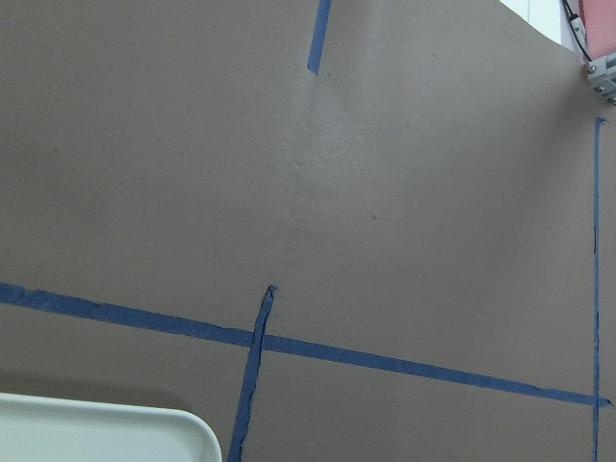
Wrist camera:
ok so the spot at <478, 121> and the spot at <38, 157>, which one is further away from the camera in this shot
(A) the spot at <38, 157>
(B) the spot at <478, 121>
(B)
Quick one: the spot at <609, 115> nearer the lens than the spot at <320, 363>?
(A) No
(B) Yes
(A)
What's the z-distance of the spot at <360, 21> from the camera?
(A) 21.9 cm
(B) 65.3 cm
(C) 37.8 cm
(C)
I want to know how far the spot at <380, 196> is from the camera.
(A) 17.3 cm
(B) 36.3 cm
(B)
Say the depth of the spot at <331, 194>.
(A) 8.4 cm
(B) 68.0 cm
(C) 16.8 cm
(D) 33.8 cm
(D)
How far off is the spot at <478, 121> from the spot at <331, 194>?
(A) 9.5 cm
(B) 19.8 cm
(B)
